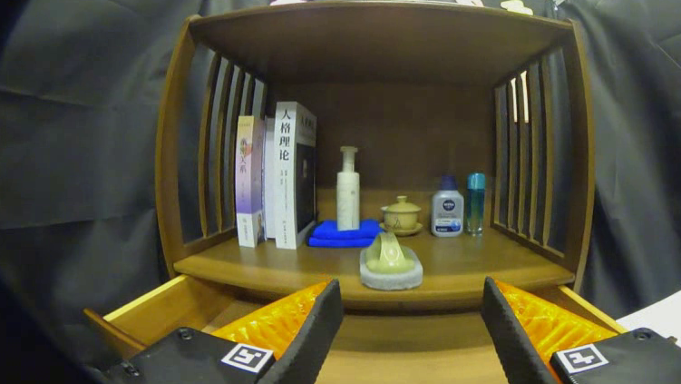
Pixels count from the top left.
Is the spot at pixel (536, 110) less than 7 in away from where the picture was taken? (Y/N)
N
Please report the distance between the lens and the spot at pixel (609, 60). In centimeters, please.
67.6
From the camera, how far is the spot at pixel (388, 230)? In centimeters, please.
56.5
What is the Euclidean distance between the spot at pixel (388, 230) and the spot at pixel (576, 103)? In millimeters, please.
414
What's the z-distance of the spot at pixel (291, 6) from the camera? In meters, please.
0.305
